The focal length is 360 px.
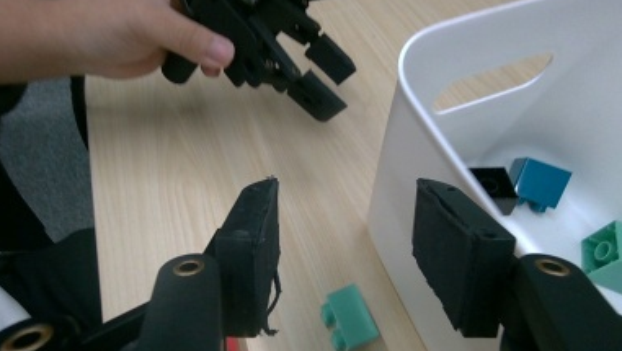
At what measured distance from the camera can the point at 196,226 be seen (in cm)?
26.3

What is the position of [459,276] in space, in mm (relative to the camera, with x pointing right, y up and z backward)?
(32, -22, -74)

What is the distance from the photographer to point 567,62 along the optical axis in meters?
0.22

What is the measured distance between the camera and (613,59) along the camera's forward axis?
21.1cm

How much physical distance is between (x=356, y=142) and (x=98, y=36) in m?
0.20

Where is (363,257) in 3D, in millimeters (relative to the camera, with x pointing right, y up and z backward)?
(37, -58, -250)

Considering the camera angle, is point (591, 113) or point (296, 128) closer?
point (591, 113)

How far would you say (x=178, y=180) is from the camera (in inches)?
11.27

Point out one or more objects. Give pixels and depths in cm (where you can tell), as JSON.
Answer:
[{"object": "teal brick", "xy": [350, 315], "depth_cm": 19.8}, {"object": "bin wall", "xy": [412, 175]}]

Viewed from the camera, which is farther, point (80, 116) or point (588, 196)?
point (80, 116)

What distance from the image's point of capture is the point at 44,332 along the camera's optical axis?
0.06 metres

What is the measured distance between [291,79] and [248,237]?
18.2 centimetres

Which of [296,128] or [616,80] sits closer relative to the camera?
[616,80]

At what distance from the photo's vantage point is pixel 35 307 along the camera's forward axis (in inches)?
11.15

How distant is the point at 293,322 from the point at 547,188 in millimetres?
202

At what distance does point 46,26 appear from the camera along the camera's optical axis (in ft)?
0.75

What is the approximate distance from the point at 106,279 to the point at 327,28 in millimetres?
329

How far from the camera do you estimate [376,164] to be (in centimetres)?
29.6
